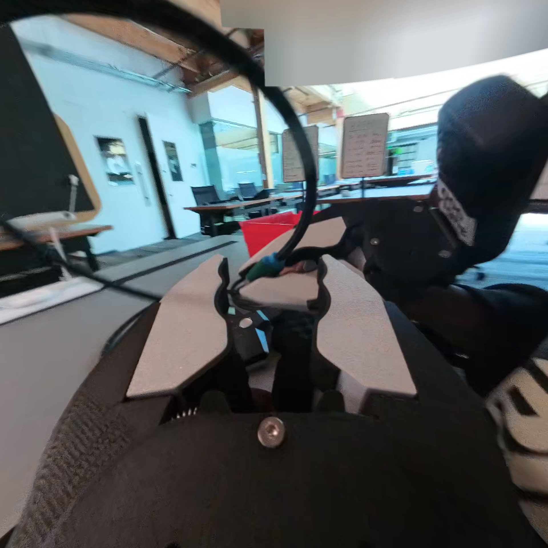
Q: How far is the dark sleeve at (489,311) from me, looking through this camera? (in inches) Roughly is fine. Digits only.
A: 7
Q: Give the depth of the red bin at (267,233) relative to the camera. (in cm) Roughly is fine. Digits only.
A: 51
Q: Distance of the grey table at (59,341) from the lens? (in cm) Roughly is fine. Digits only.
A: 33
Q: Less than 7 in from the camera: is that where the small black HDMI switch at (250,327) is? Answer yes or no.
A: No
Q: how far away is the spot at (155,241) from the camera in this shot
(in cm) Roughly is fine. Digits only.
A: 493
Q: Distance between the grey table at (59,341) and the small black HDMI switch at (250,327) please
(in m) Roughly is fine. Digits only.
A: 0.29
